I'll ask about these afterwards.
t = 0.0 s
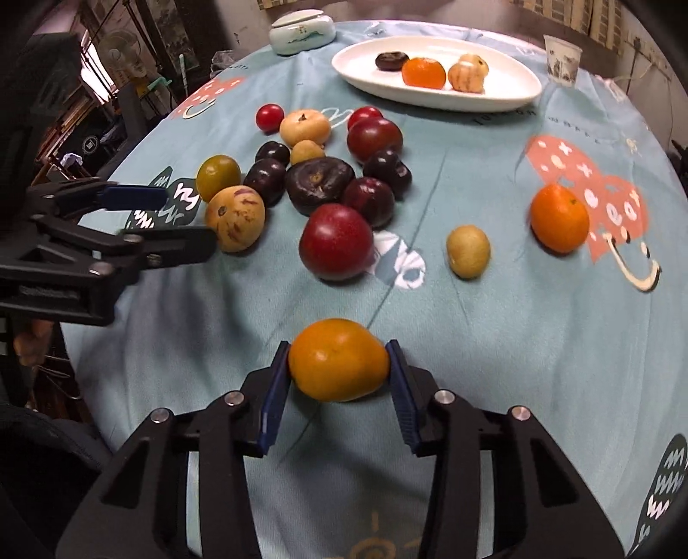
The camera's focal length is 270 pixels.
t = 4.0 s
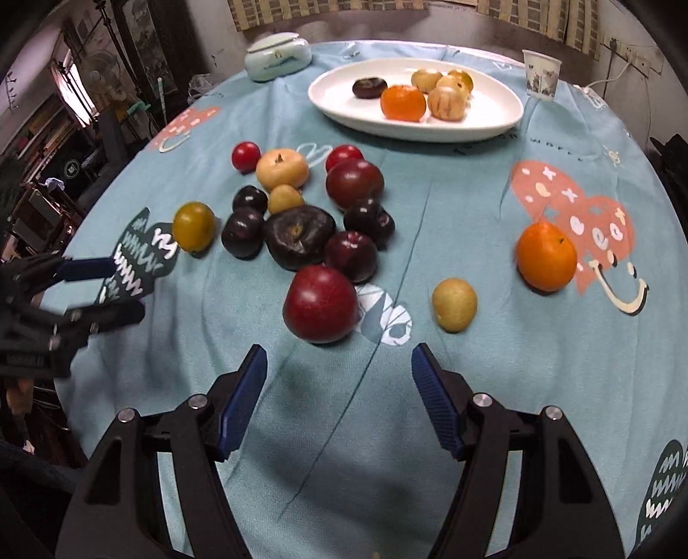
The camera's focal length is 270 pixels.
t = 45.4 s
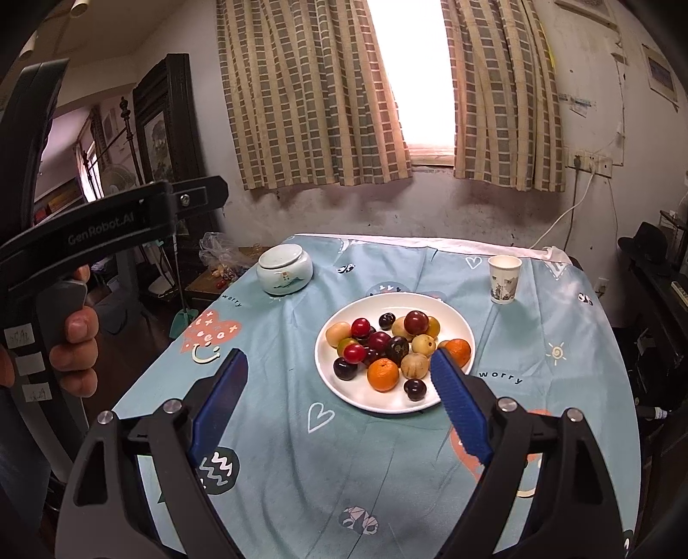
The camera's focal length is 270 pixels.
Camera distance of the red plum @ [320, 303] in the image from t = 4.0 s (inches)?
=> The camera is 4.8 in from the red plum @ [320, 303] in the image from t = 4.0 s.
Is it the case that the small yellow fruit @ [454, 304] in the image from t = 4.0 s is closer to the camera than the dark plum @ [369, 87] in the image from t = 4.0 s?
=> yes
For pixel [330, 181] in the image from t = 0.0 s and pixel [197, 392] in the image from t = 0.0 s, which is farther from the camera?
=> It's pixel [330, 181] in the image from t = 0.0 s.
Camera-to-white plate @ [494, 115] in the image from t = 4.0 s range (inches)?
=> I'd say 8.7 in.
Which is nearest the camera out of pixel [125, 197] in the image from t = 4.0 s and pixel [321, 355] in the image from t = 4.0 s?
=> Pixel [321, 355] in the image from t = 4.0 s.
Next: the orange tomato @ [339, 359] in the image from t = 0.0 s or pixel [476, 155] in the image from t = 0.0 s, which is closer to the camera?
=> Looks like the orange tomato @ [339, 359] in the image from t = 0.0 s.
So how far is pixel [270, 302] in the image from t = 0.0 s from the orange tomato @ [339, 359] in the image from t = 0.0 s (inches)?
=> Roughly 2.8 in.
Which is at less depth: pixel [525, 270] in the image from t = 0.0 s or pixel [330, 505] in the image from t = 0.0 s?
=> Going with pixel [330, 505] in the image from t = 0.0 s.
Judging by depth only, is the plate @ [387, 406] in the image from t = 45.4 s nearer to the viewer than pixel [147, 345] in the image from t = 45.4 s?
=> yes
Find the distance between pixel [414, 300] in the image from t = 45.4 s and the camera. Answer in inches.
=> The camera is 19.1 in from pixel [414, 300] in the image from t = 45.4 s.
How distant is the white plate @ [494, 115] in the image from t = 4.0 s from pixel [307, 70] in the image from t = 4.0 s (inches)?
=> That's roughly 13.9 in.
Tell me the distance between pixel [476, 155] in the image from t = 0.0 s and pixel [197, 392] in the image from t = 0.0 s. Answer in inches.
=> I get 10.1 in.
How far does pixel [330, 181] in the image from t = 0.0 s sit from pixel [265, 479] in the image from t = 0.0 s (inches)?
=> About 7.1 in.
